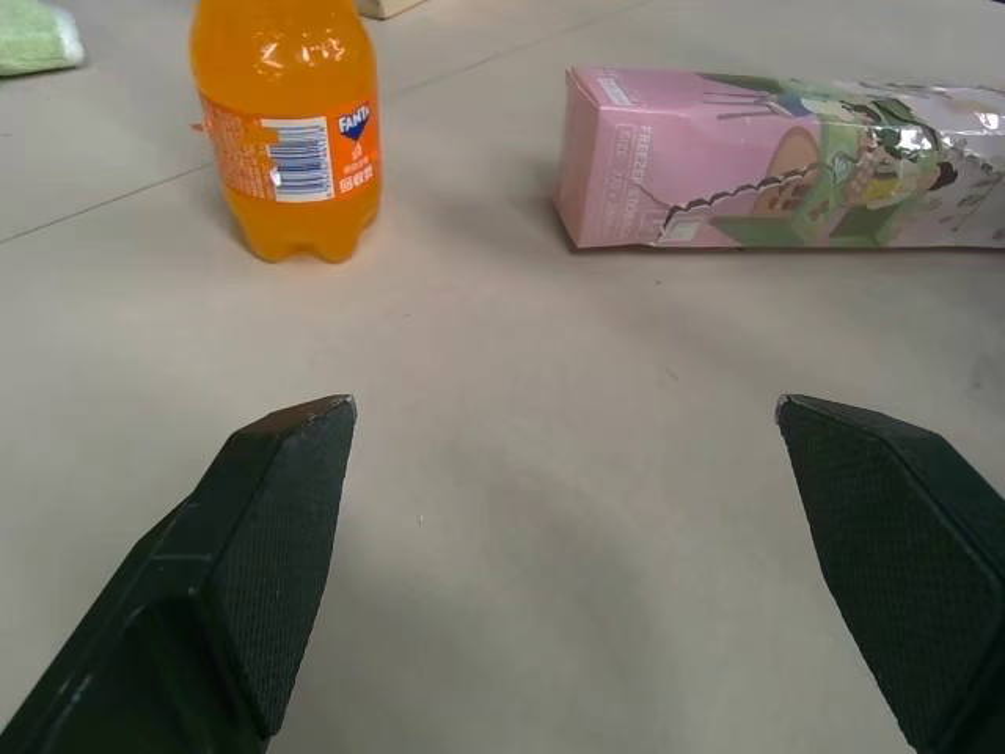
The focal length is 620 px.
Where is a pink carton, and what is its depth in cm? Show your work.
Pixel: (679, 157)
Edges: (781, 80), (781, 245)
Span in pixels = 245 - 80 = 165 px
Actual span ≈ 5.9 cm
Depth = focal length * actual span / span in pixels = 620 * 5.9 / 165 = 22.2 cm
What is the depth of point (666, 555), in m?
0.15
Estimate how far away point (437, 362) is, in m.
0.19
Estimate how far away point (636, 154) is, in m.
0.20
